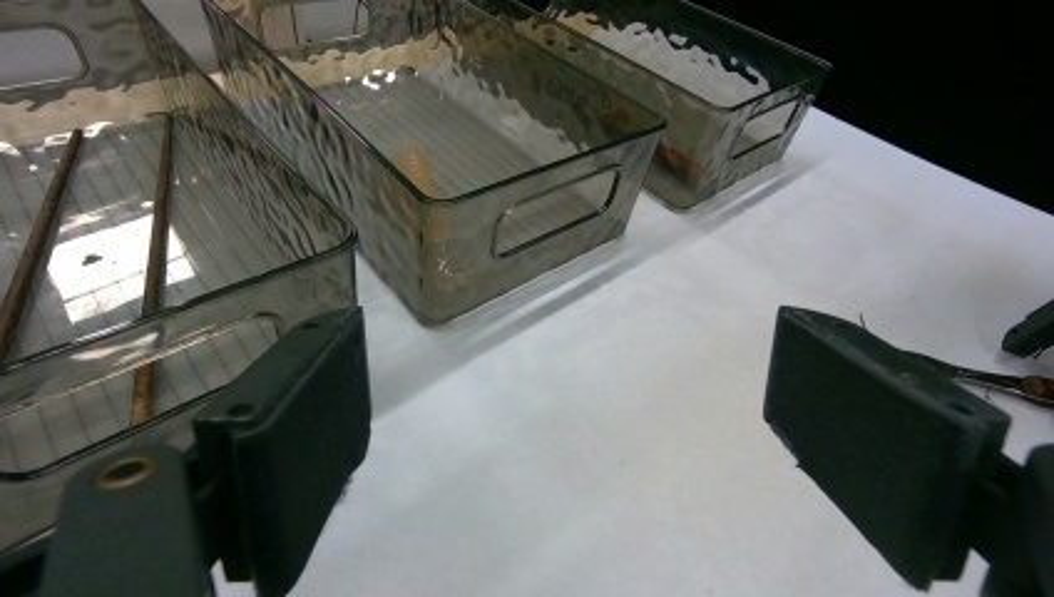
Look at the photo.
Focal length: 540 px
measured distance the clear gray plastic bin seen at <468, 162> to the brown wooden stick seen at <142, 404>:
24 centimetres
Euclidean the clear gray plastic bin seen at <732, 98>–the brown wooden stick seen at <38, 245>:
48 centimetres
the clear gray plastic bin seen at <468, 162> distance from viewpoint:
37 centimetres
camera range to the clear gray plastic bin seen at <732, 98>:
46 centimetres
